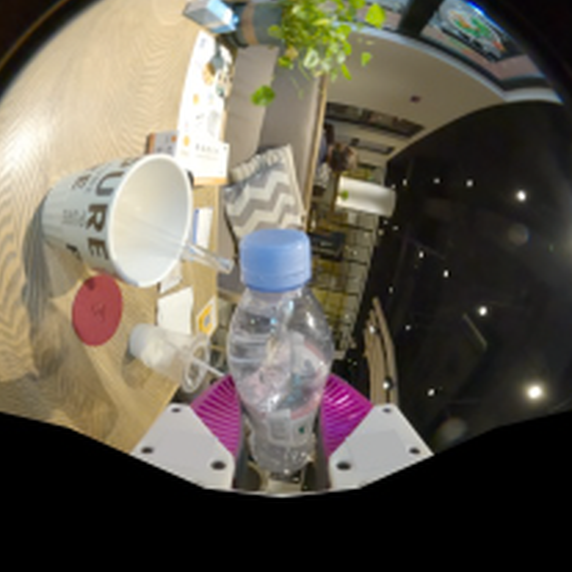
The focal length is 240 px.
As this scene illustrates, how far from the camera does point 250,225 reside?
112.0cm

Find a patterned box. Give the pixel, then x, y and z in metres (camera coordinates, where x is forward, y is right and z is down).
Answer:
(261, 192), at (1.063, -0.116, -0.437)

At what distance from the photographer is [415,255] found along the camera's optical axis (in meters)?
4.339

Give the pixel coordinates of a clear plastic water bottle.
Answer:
(274, 344)

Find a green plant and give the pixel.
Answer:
(324, 26)

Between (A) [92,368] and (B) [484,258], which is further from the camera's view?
(B) [484,258]

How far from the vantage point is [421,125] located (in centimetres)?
251.8

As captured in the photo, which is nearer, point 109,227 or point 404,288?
point 109,227

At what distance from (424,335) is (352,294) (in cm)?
326.2

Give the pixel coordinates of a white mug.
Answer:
(125, 219)

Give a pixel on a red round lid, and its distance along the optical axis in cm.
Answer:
(98, 310), 22.0 cm

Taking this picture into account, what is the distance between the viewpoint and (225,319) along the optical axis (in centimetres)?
287.8

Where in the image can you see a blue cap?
(272, 258)

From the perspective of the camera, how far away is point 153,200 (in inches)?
6.34

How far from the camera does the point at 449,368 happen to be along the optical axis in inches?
99.71

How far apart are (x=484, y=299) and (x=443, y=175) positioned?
7.048ft

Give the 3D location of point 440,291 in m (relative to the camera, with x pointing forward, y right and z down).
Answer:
(3.194, 2.404, 0.105)

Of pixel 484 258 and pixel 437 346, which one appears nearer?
pixel 484 258

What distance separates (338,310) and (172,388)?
678.2cm

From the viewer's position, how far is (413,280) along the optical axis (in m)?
4.268

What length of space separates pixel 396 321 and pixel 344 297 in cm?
218.0

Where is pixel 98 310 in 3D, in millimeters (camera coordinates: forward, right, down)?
(220, -223, 32)

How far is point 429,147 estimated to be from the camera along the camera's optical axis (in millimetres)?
3106
